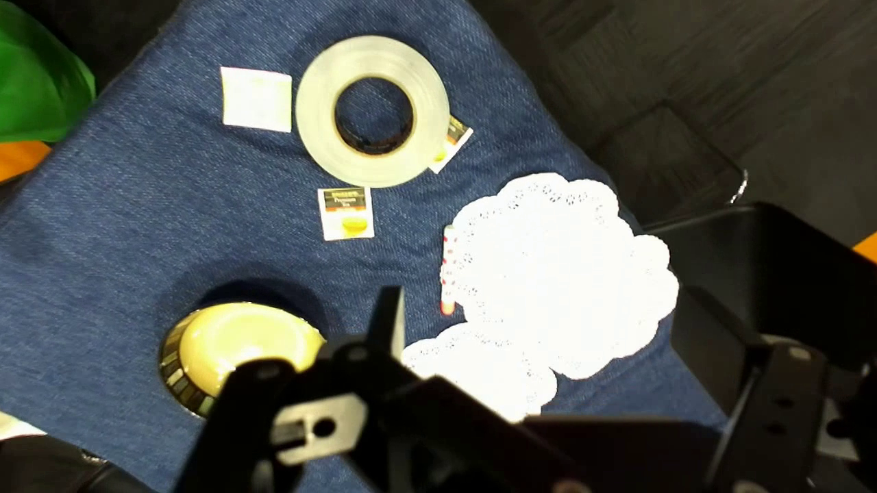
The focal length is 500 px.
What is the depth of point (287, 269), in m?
0.600
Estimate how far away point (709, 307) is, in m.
0.139
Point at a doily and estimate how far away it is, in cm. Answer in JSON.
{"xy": [566, 274], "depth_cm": 67.2}
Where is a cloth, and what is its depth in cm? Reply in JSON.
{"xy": [170, 205], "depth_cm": 53.9}
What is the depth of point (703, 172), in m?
1.503
